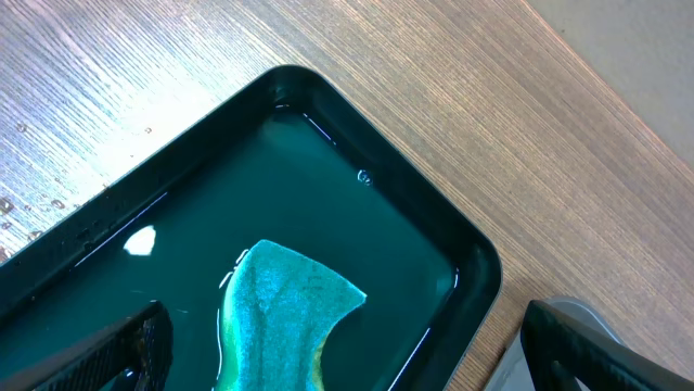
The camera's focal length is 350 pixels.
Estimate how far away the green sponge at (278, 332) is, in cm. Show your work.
Real size ≈ 5.4 cm
Edge pixels: (223, 305), (320, 352)
Size in the image = √((320 - 223)² + (352 - 305)²) = 108 px
Depth = focal length × real size / size in the image = 350 × 5.4 / 108 = 17.5 cm
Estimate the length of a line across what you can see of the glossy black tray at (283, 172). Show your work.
Real size ≈ 21.2 cm
Edge pixels: (53, 228), (475, 228)
Size in the image = 475 - 53 = 422 px
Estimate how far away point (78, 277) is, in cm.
17.5
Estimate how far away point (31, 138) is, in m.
0.190
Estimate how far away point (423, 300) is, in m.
0.229
